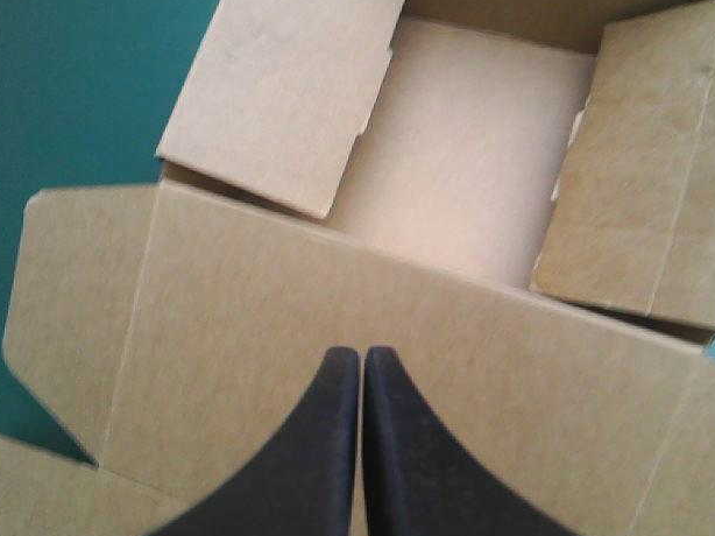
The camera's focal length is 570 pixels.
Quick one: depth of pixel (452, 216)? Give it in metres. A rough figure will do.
0.37 m

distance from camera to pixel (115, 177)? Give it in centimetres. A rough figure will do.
43 cm

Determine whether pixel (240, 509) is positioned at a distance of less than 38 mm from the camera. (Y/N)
N

